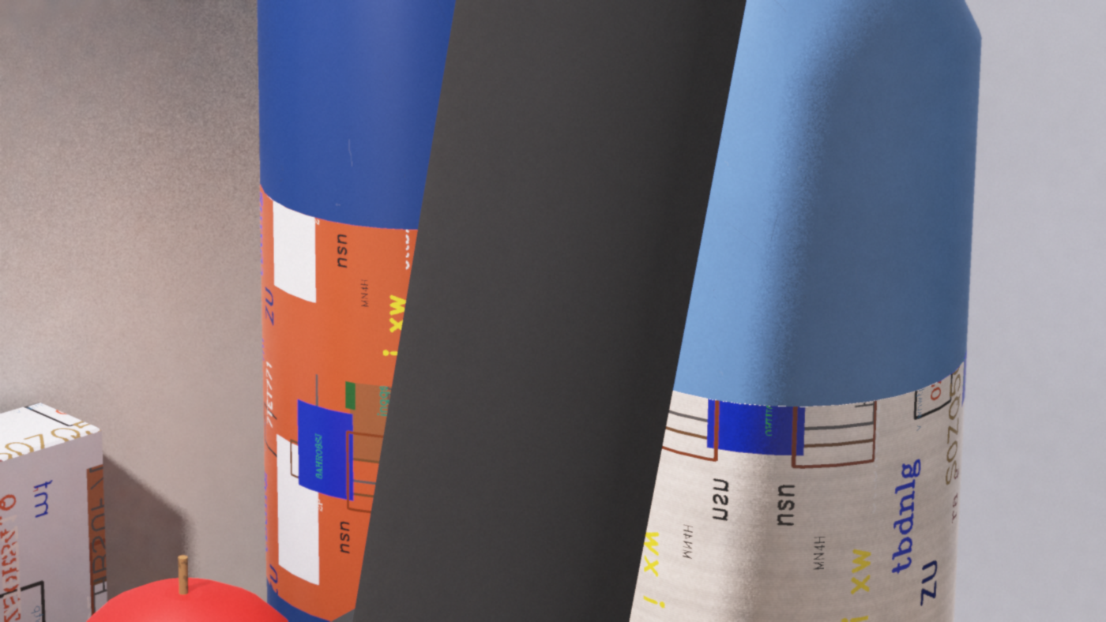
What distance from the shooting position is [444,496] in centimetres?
75.8

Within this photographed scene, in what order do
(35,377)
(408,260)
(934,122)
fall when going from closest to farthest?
(934,122), (408,260), (35,377)

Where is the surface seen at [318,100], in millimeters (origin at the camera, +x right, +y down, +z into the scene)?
(-61, -55, 1001)

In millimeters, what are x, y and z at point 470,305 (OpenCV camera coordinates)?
(-16, -1, 747)

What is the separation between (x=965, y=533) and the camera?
112.50 inches

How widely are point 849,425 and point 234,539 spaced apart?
28.5 cm

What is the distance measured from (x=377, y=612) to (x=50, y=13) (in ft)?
1.046

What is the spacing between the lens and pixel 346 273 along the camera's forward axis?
101.2cm

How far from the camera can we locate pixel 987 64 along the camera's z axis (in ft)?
13.347

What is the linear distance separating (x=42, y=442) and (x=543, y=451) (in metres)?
0.323

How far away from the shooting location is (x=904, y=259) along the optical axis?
2.888 feet

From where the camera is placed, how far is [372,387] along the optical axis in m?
1.020

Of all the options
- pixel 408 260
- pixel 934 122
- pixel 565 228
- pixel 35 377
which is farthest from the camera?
pixel 35 377

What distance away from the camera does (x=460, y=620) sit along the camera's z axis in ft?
2.502

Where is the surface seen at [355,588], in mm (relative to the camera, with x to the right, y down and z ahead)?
(-54, 75, 1041)

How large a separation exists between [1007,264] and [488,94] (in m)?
2.739

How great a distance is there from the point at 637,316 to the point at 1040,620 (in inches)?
78.71

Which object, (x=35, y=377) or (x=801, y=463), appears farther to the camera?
(x=35, y=377)

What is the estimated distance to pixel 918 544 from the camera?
0.910m

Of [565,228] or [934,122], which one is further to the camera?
[934,122]

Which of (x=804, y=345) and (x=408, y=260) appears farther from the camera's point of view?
(x=408, y=260)

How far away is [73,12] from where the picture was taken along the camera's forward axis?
3.427 feet

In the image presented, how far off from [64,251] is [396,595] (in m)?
0.322
